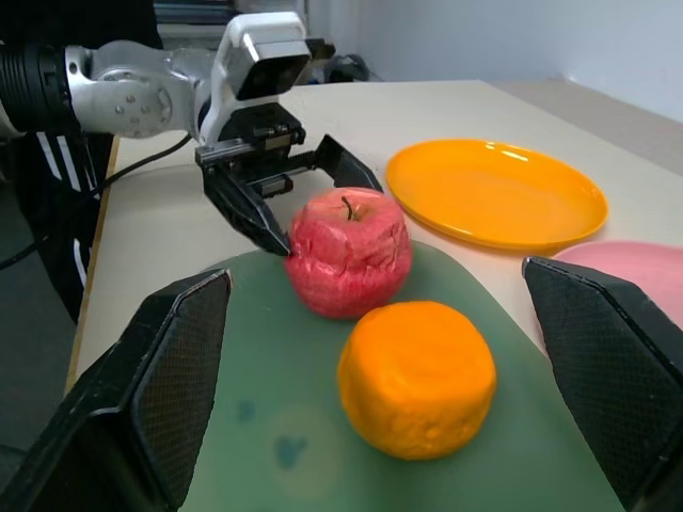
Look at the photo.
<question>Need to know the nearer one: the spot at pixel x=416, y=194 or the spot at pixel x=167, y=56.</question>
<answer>the spot at pixel x=167, y=56</answer>
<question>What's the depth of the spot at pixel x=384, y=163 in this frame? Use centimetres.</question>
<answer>46.3 cm</answer>
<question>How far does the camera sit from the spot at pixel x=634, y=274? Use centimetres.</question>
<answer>30.3 cm</answer>
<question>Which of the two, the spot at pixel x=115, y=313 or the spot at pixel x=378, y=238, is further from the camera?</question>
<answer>the spot at pixel x=115, y=313</answer>
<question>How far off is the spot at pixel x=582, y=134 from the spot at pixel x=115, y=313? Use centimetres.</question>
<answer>59.9 cm</answer>
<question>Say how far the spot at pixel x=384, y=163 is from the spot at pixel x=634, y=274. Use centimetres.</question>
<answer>25.7 cm</answer>
